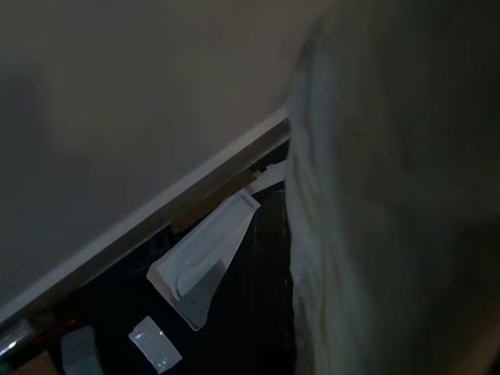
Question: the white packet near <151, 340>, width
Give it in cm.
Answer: 3.5

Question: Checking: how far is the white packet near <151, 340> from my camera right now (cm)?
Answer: 59.3

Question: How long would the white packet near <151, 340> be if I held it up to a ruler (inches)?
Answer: 2.8

